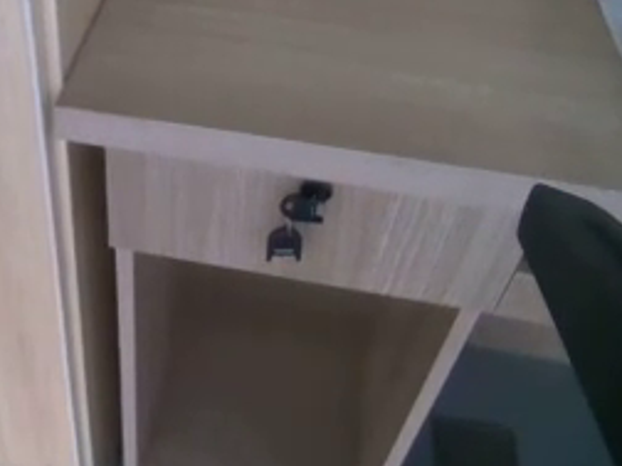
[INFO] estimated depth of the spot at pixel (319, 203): 545 millimeters
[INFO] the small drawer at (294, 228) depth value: 556 millimeters
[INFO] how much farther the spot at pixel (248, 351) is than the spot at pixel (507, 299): 453 millimeters
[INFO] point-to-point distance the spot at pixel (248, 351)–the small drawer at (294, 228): 546 millimeters
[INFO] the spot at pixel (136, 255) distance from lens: 648 millimeters
